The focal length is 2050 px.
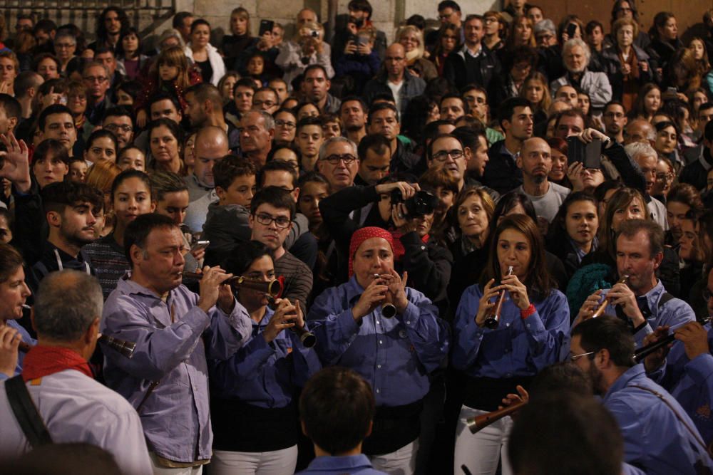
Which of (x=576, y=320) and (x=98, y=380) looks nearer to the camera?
(x=98, y=380)

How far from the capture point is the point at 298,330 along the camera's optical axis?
10156 millimetres

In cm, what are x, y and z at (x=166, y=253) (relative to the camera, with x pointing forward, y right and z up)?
(948, -88, -8)

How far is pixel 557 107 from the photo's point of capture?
19187 mm

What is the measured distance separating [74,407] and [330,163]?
773 centimetres

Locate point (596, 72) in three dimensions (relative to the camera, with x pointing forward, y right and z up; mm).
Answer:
(23719, 2773, 1912)

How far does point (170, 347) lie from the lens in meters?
8.96

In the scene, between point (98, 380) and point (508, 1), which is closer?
point (98, 380)

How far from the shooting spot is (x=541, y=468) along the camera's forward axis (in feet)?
18.0

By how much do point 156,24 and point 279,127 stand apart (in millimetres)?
10735

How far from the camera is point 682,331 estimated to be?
993 cm

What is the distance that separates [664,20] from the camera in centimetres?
2652

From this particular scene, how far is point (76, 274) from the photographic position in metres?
7.67

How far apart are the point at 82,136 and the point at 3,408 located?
11.2 meters

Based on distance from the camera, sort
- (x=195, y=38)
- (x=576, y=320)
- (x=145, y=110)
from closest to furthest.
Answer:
(x=576, y=320)
(x=145, y=110)
(x=195, y=38)

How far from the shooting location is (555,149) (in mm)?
16187

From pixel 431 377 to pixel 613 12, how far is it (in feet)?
51.8

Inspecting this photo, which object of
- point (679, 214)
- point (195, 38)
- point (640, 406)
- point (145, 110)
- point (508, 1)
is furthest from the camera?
point (508, 1)

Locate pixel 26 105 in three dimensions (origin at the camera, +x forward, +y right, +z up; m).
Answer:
(18.37, -2.96, 1.18)

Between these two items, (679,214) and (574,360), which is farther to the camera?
(679,214)

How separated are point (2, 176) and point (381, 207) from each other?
93.7 inches

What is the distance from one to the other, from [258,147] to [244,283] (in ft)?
20.1

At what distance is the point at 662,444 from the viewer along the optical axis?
8.57 meters
